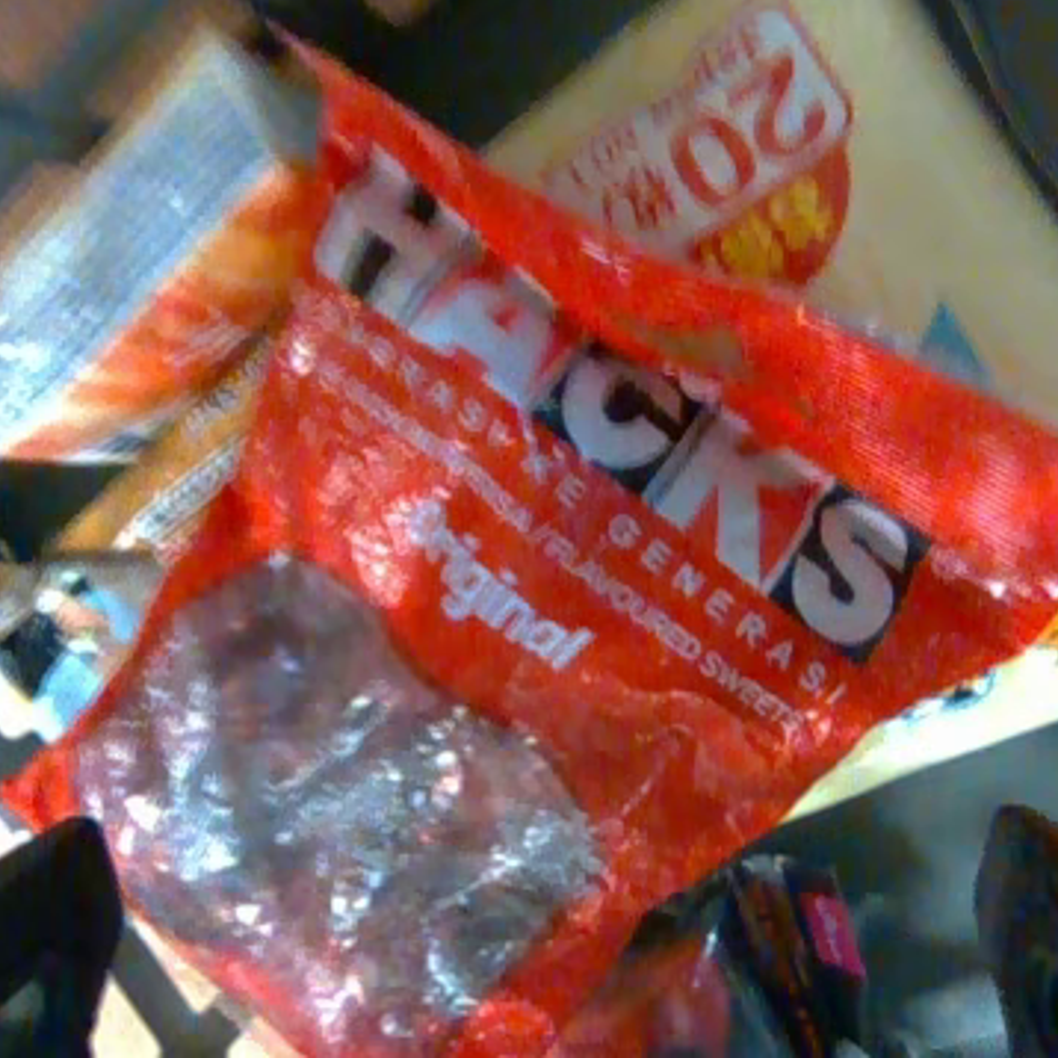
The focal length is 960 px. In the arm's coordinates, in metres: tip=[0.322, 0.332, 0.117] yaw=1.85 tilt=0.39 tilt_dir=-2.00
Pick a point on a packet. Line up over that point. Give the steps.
Packet: pixel (642, 530)
Spot straight below the gripper: (621, 741)
Gap right in the image: about 0.002 m
Gap up in the image: about 0.029 m
Image right, in the arm's axes = (cos(yaw), sin(yaw)) = (cos(1.85), sin(1.85)) = (-0.276, 0.961)
Image up, in the arm's axes = (-sin(yaw), cos(yaw)) = (-0.961, -0.276)
Move = gap right * image right + gap up * image up = 0.002 * (-0.276, 0.961) + 0.029 * (-0.961, -0.276) = (-0.028, -0.006) m
Target = tip + move = (0.322, 0.332) + (-0.028, -0.006) = (0.294, 0.326) m
Distance to move = sqrt((-0.028)^2 + (-0.006)^2) = 0.029 m
Lined up before the move (within 0.02 m)? 0.029 >= 0.02, so no
